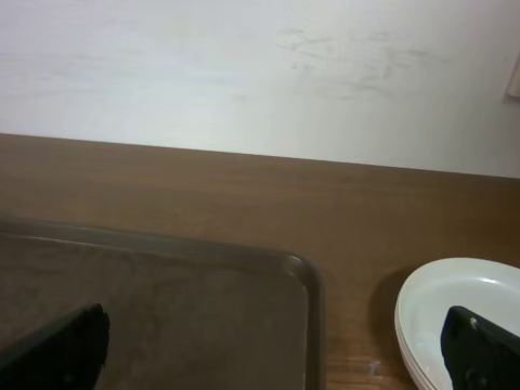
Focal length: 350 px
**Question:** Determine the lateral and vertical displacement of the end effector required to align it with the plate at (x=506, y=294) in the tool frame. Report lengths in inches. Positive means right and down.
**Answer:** [8.9, 6.3]

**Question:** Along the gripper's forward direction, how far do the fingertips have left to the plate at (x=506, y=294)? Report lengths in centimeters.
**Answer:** 19.9

